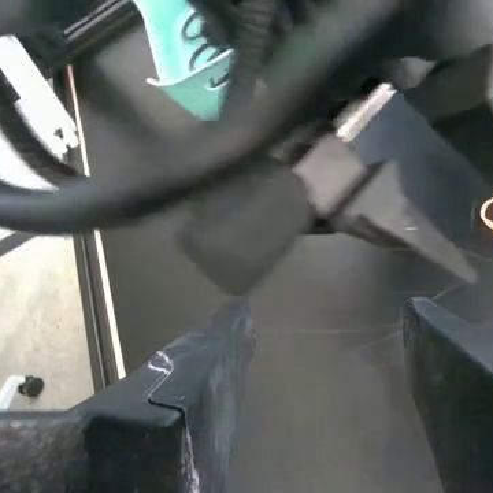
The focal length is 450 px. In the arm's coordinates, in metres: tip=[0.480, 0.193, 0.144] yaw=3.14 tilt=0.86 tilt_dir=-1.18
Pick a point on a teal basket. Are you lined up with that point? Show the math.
Teal basket: pixel (201, 86)
Where the gripper would land if lowered straight down: (426, 384)
Offset right in the image: about -0.119 m
Offset up in the image: about 0.194 m
Image right, in the arm's axes = (cos(yaw), sin(yaw)) = (cos(3.14), sin(3.14)) = (-1.000, 0.002)
Image up, in the arm's axes = (-sin(yaw), cos(yaw)) = (-0.002, -1.000)
Move = offset right * image right + offset up * image up = -0.119 * (-1.000, 0.002) + 0.194 * (-0.002, -1.000) = (0.119, -0.194) m
New position = tip + move = (0.480, 0.193) + (0.119, -0.194) = (0.599, -0.001) m
Distance to move = sqrt(0.119^2 + (-0.194)^2) = 0.228 m
Lined up (within 0.02 m)? 0.228 >= 0.02, so no
